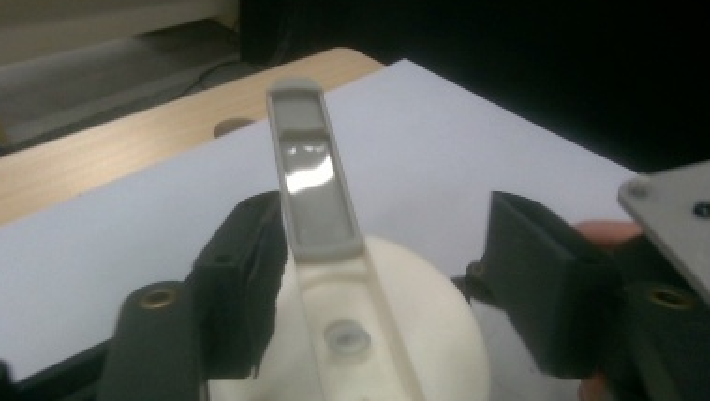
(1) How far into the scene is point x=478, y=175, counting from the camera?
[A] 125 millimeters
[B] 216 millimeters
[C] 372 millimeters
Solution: C
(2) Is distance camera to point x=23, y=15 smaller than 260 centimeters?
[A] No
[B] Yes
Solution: B
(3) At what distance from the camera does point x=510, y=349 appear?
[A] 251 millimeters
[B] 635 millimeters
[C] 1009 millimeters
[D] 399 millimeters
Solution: A
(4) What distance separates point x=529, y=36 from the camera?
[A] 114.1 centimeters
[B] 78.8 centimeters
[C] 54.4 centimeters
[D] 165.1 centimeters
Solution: B
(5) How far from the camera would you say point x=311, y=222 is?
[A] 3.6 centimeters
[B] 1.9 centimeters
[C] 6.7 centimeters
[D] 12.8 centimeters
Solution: D
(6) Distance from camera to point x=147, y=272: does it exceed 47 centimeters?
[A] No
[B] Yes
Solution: A
